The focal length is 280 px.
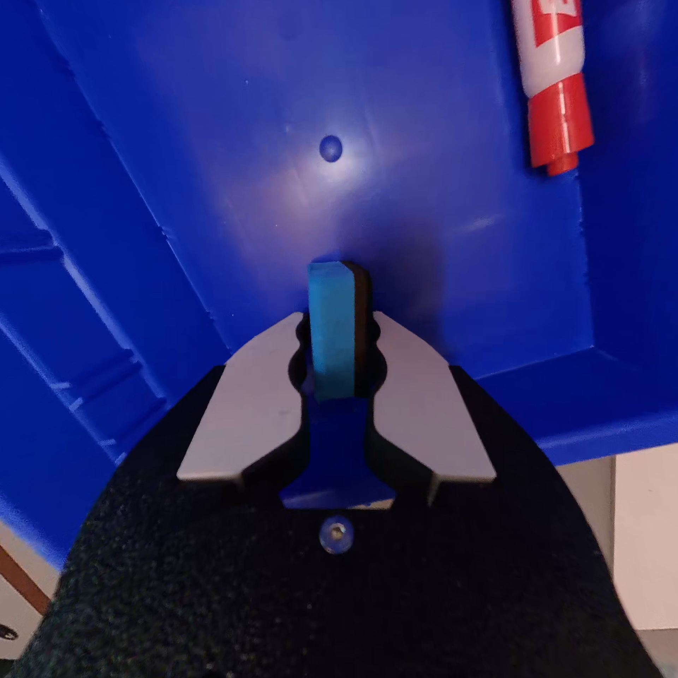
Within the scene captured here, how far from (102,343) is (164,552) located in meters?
0.086

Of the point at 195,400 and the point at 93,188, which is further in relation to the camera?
the point at 93,188

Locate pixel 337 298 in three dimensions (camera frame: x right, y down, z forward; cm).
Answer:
(-0.1, -1.5, 10.3)

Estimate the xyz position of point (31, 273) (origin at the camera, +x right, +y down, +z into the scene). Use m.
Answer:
(-0.096, -0.021, 0.089)

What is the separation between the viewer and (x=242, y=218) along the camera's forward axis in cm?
13.6

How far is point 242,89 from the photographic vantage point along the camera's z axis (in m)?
0.117

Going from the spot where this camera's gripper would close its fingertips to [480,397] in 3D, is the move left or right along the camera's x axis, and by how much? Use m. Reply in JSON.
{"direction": "right", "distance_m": 0.041}

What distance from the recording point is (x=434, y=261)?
0.445 ft

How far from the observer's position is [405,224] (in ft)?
0.429

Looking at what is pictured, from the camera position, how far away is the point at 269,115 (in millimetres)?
120

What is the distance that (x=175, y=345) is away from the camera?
0.427ft

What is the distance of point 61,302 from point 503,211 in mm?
173

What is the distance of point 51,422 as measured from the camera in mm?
84

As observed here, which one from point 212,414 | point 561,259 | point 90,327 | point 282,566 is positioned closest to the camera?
point 282,566

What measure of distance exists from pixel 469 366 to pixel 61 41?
232 millimetres

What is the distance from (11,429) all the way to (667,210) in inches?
8.04

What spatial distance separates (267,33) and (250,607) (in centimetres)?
17.2

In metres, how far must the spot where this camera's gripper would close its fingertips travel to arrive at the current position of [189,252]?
0.082

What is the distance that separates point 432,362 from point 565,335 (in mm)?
95

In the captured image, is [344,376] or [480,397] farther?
[344,376]

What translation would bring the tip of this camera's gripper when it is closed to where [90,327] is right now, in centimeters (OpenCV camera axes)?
(-8.7, 0.7, -4.3)

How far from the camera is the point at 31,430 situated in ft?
0.263

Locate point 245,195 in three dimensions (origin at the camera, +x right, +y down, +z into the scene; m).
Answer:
(-0.043, -0.067, 0.132)

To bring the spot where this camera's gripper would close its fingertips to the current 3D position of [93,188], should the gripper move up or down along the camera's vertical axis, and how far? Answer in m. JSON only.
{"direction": "up", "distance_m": 0.050}

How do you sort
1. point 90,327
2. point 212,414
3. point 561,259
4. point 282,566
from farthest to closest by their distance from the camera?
point 561,259
point 90,327
point 212,414
point 282,566

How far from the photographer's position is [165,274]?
136 millimetres

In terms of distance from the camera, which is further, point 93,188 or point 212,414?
point 93,188
